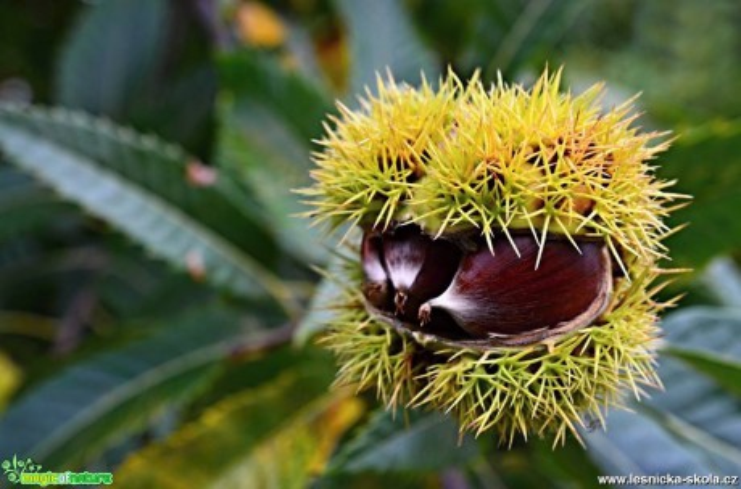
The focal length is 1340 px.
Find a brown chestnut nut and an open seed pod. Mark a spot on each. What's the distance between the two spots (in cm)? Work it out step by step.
Brown chestnut nut: at (527, 288), depth ≈ 20.9 cm
Open seed pod: at (495, 253), depth ≈ 20.8 cm
Gap in the image plane ≈ 0.8 cm
Depth gap = 20.9 - 20.8 = 0.1 cm
Distance = √(gap in the image plane² + depth gap²) = √(0.8² + 0.1²) = 0.8 cm
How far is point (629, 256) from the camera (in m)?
0.214
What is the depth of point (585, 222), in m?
0.202
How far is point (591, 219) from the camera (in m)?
0.206
